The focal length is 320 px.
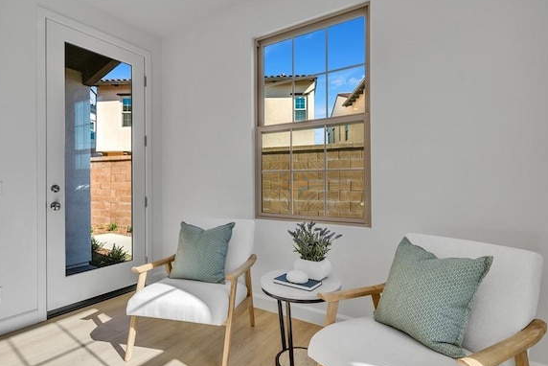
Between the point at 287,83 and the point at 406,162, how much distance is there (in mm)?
1227

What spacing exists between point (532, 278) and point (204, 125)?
2.66 metres

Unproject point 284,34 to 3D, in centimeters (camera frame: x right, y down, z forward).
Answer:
(8, -127, 276)

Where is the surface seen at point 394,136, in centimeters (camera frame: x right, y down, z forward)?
(81, -31, 220)

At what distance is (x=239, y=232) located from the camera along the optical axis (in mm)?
2407

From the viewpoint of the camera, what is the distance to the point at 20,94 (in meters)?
2.36

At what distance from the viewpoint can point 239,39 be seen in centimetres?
290

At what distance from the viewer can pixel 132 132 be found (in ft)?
10.5

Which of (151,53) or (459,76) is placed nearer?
(459,76)

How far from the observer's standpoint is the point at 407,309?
1.39 m

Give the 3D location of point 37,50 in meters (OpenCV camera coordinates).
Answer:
(-1.87, -1.05, 2.47)

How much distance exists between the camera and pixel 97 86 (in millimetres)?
2924

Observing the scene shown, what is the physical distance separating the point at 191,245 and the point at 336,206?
116 cm

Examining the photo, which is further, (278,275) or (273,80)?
(273,80)

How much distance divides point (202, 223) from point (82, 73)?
5.73ft

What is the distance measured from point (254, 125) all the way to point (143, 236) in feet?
5.52

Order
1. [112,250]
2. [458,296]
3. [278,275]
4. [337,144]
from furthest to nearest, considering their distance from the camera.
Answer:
[112,250], [337,144], [278,275], [458,296]

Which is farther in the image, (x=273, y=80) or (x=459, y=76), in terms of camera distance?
(x=273, y=80)

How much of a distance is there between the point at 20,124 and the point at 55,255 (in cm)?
107

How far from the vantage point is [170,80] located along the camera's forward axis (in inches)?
134

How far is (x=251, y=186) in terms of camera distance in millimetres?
2818

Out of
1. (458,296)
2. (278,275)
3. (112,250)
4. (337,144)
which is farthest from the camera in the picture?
(112,250)

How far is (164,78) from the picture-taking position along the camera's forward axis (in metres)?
3.47
